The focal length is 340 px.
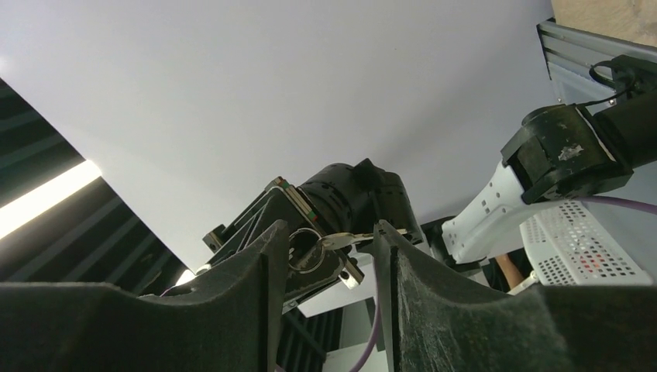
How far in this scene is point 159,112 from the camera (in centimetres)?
65.7

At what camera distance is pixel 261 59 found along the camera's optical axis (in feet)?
1.919

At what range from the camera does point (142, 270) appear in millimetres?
2760

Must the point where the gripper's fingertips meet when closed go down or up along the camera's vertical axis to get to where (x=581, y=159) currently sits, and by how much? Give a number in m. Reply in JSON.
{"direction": "up", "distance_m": 0.043}

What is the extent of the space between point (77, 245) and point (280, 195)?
8.905ft

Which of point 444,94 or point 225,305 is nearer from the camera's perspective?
point 225,305

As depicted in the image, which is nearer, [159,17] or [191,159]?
[159,17]

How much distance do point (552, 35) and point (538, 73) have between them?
7.4 centimetres

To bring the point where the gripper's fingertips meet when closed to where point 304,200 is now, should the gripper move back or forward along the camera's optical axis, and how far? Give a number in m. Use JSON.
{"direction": "forward", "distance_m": 0.048}

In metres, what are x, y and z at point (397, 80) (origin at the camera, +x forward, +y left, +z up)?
(0.585, -0.110, 0.194)

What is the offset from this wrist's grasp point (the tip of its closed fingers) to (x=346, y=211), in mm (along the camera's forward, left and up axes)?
(102, -11, 0)

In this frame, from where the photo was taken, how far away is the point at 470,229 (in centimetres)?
44.3

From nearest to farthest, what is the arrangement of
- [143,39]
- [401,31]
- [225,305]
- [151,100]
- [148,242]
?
[225,305] → [401,31] → [143,39] → [151,100] → [148,242]

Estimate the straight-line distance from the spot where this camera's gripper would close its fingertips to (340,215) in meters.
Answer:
0.091

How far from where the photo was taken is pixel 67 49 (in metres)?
0.604

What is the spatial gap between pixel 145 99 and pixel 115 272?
2.412 meters

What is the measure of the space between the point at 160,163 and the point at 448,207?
0.625 metres

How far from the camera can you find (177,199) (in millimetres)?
771

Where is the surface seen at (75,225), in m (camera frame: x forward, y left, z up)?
(2.266, 1.765, -0.234)

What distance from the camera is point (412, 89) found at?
23.30 inches

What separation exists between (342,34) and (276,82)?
14.3 centimetres

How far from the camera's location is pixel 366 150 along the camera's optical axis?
2.177 feet

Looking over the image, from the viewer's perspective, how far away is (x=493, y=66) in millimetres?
561

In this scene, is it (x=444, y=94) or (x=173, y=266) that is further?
(x=173, y=266)

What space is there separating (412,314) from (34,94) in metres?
0.874

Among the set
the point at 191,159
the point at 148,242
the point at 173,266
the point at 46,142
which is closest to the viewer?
the point at 191,159

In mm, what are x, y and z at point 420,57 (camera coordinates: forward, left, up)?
(562, -143, 224)
